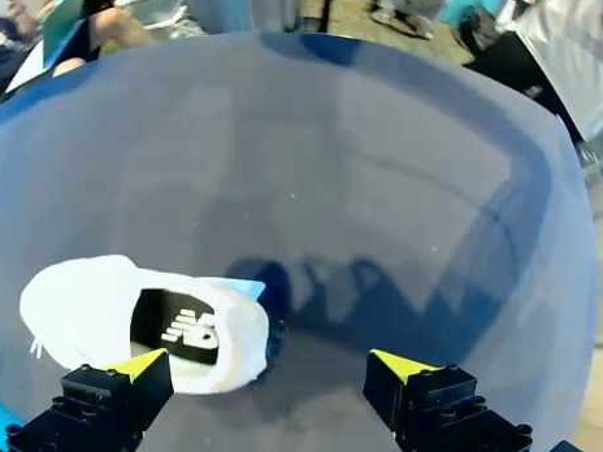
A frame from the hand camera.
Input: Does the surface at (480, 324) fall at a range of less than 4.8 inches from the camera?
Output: no
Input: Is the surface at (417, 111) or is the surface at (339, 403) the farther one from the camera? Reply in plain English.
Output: Given the surface at (417, 111) and the surface at (339, 403), the farther one from the lens is the surface at (417, 111).
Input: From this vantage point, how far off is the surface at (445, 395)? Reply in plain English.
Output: The z-distance from the camera to the surface at (445, 395) is 2.5 inches.
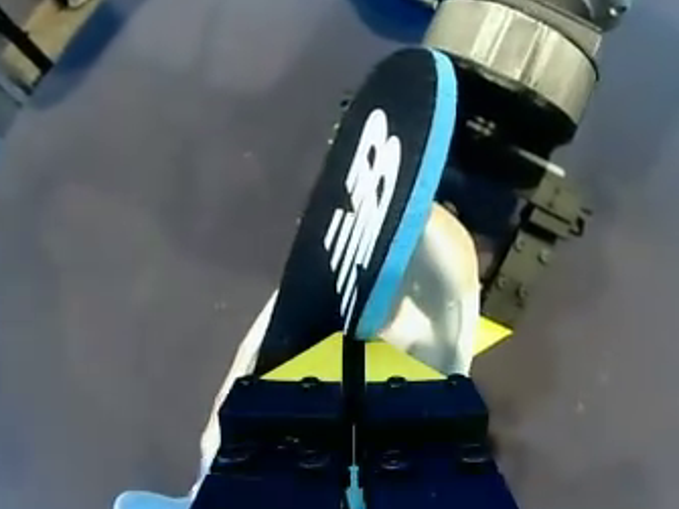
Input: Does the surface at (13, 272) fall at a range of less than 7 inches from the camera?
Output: no
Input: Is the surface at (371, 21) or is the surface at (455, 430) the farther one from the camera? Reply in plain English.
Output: Given the surface at (371, 21) and the surface at (455, 430), the farther one from the lens is the surface at (371, 21).
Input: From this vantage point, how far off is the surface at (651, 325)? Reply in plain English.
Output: The z-distance from the camera to the surface at (651, 325) is 8.8 inches.
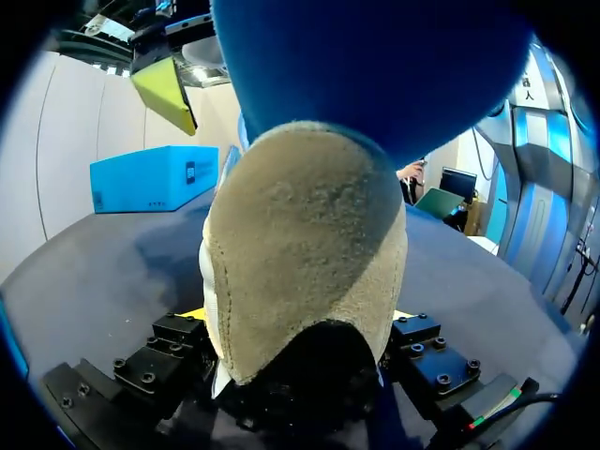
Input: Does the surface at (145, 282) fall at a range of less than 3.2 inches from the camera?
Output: no
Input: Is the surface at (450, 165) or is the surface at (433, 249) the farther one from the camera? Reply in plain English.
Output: Given the surface at (450, 165) and the surface at (433, 249), the farther one from the lens is the surface at (450, 165).
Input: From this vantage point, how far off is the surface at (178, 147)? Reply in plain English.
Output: The z-distance from the camera to the surface at (178, 147) is 13.7 inches.
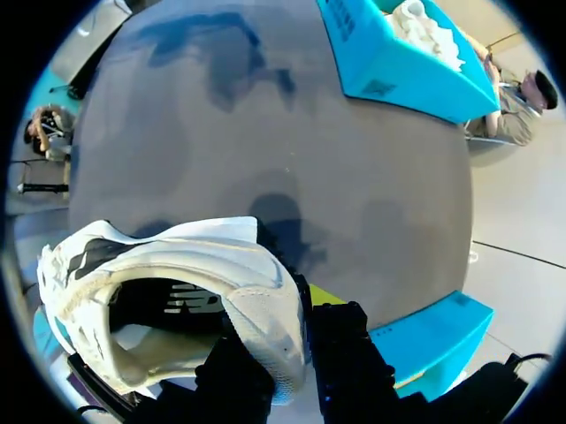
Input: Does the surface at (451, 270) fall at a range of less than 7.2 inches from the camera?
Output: no
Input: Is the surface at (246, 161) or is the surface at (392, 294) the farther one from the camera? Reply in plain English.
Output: Given the surface at (246, 161) and the surface at (392, 294), the farther one from the lens is the surface at (392, 294).
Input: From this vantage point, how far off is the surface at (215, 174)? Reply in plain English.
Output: The z-distance from the camera to the surface at (215, 174) is 9.0 inches.
